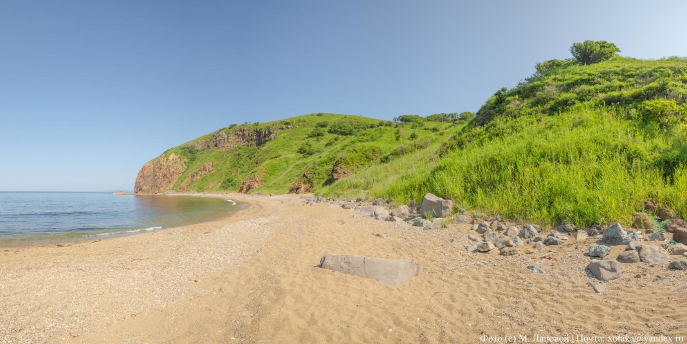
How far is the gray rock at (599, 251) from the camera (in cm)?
477.3
